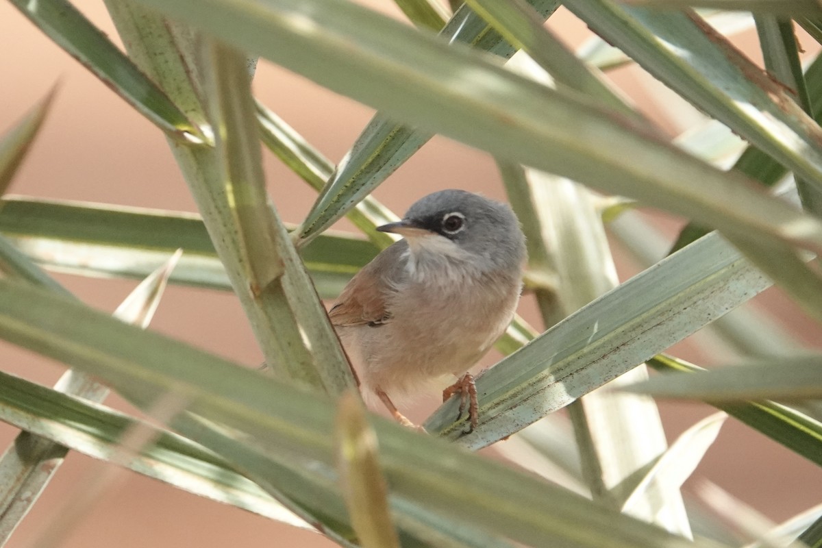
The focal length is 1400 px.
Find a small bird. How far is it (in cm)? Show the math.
Position in the image: (432, 298)
Opposite edges: (373, 394), (494, 201)
Apparent size = sqrt((494 - 373)**2 + (394 - 201)**2) = 228 px
Physical size ~ 5.4 cm
Depth = focal length * physical size / apparent size = 1400 * 5.4 / 228 = 33.2 cm
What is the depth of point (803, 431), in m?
0.229
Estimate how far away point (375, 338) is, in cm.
33.5
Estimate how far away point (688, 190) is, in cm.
15.8
